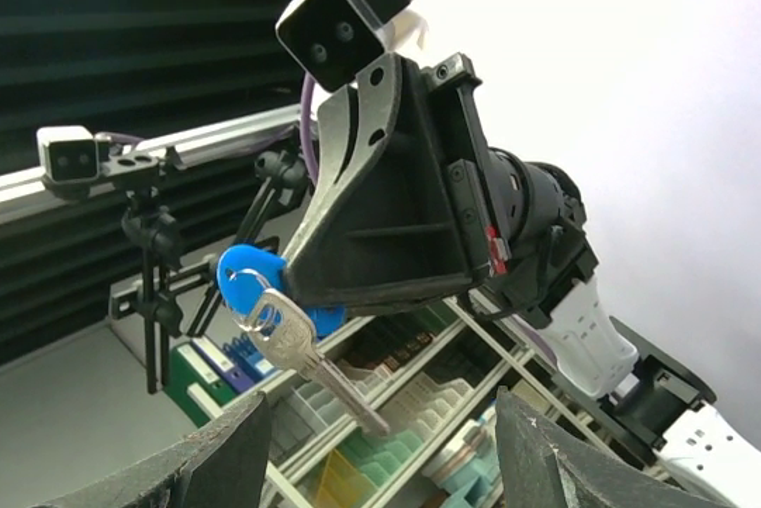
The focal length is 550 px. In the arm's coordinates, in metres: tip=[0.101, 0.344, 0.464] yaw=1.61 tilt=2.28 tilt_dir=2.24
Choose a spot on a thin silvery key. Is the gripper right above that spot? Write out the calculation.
Thin silvery key: pixel (280, 329)
Where the gripper would land: (382, 406)
Offset right in the picture ≈ -0.006 m
Offset up in the picture ≈ 0.002 m
Picture right, in the arm's axes = (cos(yaw), sin(yaw)) = (cos(1.61), sin(1.61)) = (-0.039, 0.999)
Picture up, in the arm's axes = (-sin(yaw), cos(yaw)) = (-0.999, -0.039)
Move = offset right × picture right + offset up × picture up = -0.006 × (-0.039, 0.999) + 0.002 × (-0.999, -0.039) = (-0.002, -0.006) m
New position = tip + move = (0.101, 0.344) + (-0.002, -0.006) = (0.099, 0.338) m
Length of the move = √((-0.002)² + (-0.006)²) = 0.006 m
Lined up (within 0.02 m)? 0.006 < 0.02, so yes
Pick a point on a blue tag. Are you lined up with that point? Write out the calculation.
Blue tag: pixel (239, 287)
Where the gripper would land: (382, 406)
Offset right in the picture ≈ -0.006 m
Offset up in the picture ≈ 0.001 m
Picture right, in the arm's axes = (cos(yaw), sin(yaw)) = (cos(1.61), sin(1.61)) = (-0.039, 0.999)
Picture up, in the arm's axes = (-sin(yaw), cos(yaw)) = (-0.999, -0.039)
Move = offset right × picture right + offset up × picture up = -0.006 × (-0.039, 0.999) + 0.001 × (-0.999, -0.039) = (-0.001, -0.006) m
New position = tip + move = (0.101, 0.344) + (-0.001, -0.006) = (0.100, 0.338) m
Length of the move = √((-0.001)² + (-0.006)²) = 0.006 m
Lined up (within 0.02 m)? 0.006 < 0.02, so yes
